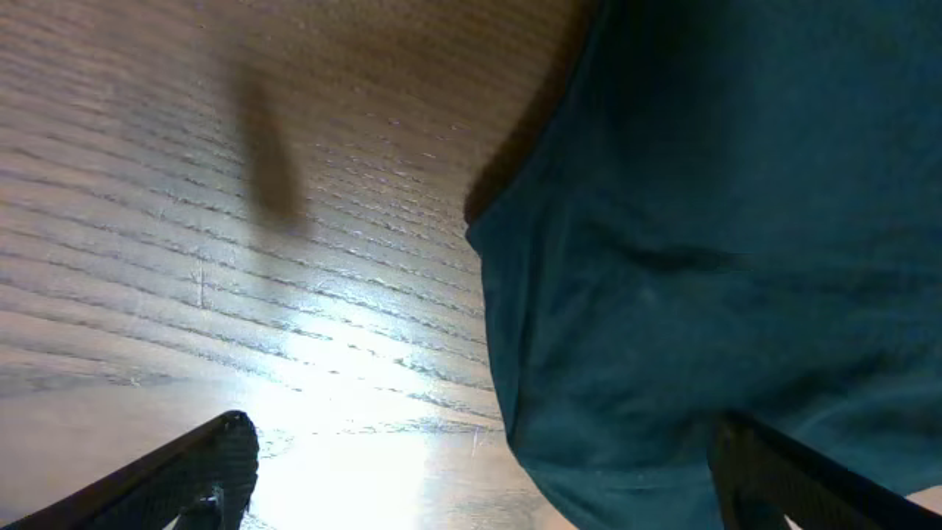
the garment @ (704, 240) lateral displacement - 8.0 cm to the right
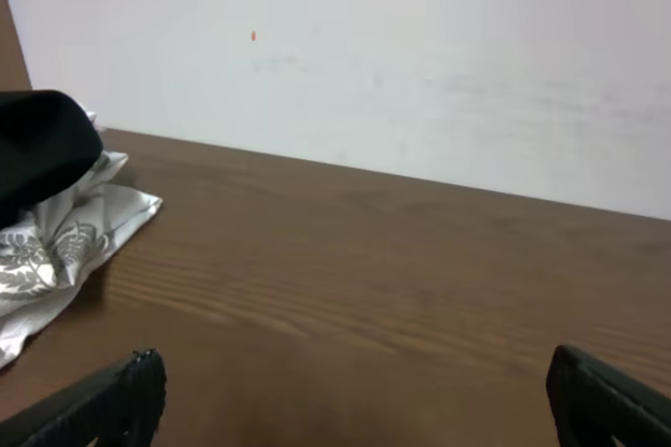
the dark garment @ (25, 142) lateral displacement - 23.0 cm to the left
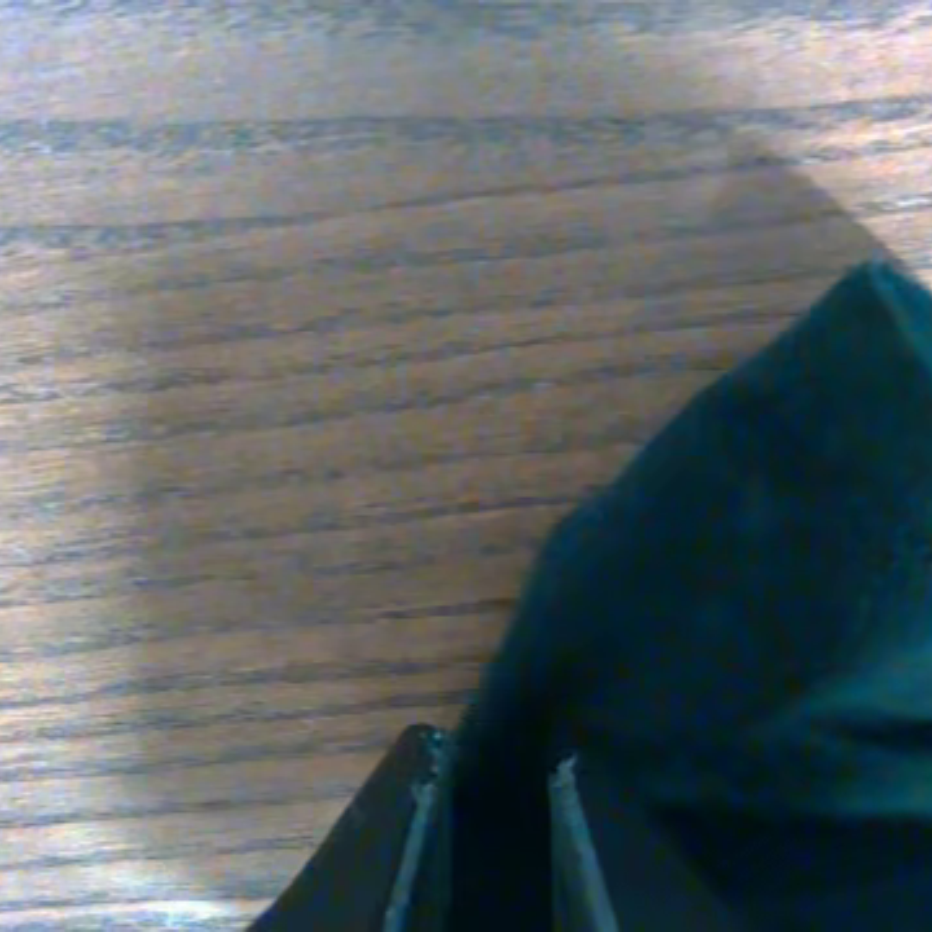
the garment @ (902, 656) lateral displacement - 5.3 cm to the right
